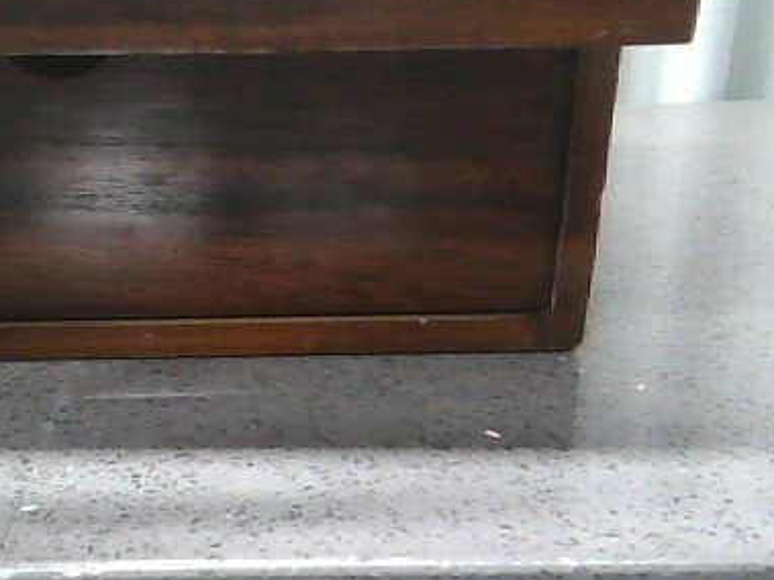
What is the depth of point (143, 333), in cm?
34.5
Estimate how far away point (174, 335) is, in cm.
34.6
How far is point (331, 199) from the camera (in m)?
0.33
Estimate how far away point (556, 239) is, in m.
0.33
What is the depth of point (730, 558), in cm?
23.8
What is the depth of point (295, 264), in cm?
33.7
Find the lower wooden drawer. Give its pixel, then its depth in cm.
(352, 182), 32.5 cm
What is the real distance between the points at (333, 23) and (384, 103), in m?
0.10
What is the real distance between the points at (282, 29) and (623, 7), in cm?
7.4
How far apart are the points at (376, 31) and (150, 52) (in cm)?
5.0
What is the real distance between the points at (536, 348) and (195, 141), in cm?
13.5
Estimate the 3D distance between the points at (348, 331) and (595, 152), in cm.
9.8
